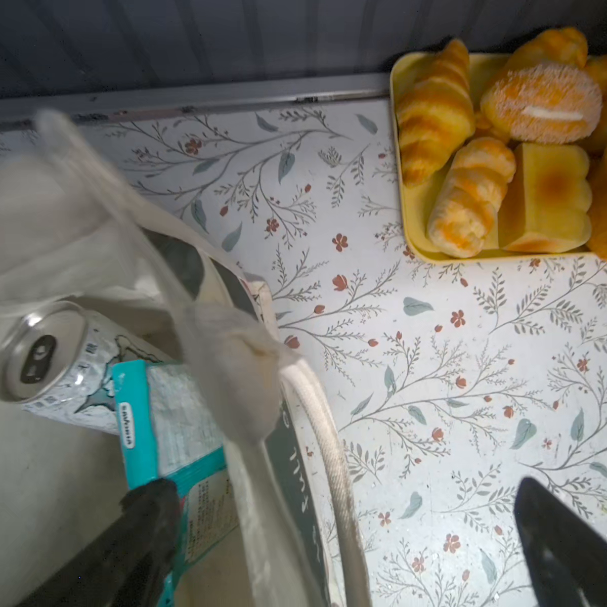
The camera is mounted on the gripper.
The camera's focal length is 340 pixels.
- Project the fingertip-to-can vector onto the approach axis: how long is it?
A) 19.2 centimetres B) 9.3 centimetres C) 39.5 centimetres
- B) 9.3 centimetres
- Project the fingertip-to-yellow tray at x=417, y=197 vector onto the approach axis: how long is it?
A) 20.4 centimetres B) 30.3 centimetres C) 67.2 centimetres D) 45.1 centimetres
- B) 30.3 centimetres
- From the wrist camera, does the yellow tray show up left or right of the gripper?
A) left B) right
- B) right
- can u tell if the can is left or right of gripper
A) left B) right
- A) left
